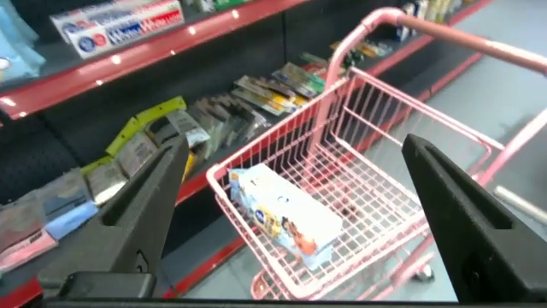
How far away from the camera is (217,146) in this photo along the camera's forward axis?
87.6 centimetres

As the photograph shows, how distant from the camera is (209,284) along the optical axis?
114.4 centimetres

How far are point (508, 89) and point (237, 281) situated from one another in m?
2.222

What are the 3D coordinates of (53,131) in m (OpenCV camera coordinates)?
(-0.631, -0.075, 0.805)

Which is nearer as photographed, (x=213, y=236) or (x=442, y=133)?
(x=213, y=236)

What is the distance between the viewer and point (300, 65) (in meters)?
1.219

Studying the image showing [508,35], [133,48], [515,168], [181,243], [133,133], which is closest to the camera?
[133,48]

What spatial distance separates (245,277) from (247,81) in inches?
31.26

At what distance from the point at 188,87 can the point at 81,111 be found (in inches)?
13.36

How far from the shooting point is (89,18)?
1.855 feet

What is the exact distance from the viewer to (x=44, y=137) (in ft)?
2.625

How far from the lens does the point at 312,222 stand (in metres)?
0.496

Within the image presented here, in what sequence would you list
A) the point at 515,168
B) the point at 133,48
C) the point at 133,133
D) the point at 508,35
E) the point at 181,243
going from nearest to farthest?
the point at 133,48, the point at 133,133, the point at 181,243, the point at 515,168, the point at 508,35

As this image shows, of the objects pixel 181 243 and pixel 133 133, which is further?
pixel 181 243

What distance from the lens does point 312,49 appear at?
1302 mm

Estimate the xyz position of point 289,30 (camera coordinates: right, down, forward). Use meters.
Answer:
(0.076, -0.529, 1.162)

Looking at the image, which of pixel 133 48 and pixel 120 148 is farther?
pixel 120 148

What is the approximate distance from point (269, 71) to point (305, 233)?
880 millimetres

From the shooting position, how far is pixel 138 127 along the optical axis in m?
0.901

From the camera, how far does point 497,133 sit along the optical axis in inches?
67.06

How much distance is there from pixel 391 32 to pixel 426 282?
110.0 centimetres

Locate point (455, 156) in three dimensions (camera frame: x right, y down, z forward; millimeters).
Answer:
(1048, -4, 1579)

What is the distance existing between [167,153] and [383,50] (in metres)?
1.329
